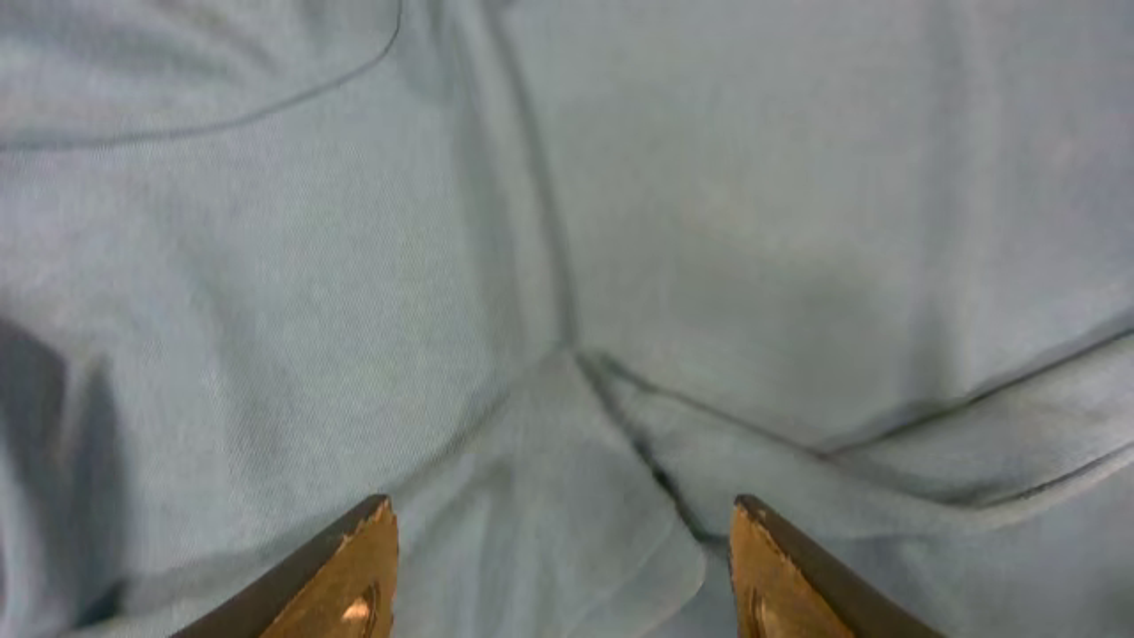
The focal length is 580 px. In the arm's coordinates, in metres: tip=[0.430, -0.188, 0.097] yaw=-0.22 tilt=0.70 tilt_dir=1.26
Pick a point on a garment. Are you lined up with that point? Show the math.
Garment: at (557, 266)
Spot straight below the gripper: (541, 490)
Offset right in the picture ≈ 0.004 m
Offset up in the picture ≈ 0.082 m
Picture right, in the arm's axes = (cos(yaw), sin(yaw)) = (cos(-0.22), sin(-0.22)) = (0.976, -0.218)
Picture up, in the arm's axes = (-sin(yaw), cos(yaw)) = (0.218, 0.976)
Move = offset right × picture right + offset up × picture up = 0.004 × (0.976, -0.218) + 0.082 × (0.218, 0.976) = (0.022, 0.079) m
Goal = tip + move = (0.430, -0.188) + (0.022, 0.079) = (0.452, -0.109) m
Distance to move = √(0.022² + 0.079²) = 0.082 m
Lined up (within 0.02 m)? 0.082 ≥ 0.02, so no
